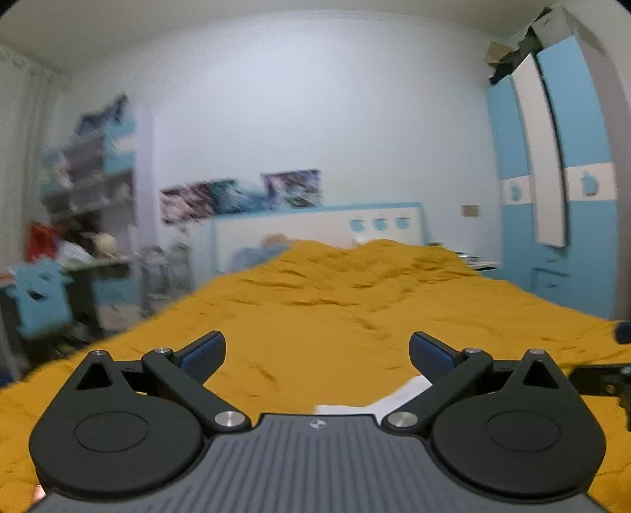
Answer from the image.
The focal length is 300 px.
Q: When you look at this photo, can you tell me which of the two, point column 217, row 403 or point column 457, row 206, is positioned farther away from the camera that took it?
A: point column 457, row 206
Q: Compute the norm of the vector from point column 312, row 406 to point column 457, row 206. No need to be exact. Spell it out.
A: two hundred six centimetres
Q: I want to know how far point column 271, row 191 is from the camera. No need to be exact. Spell it out.
A: two hundred twelve centimetres
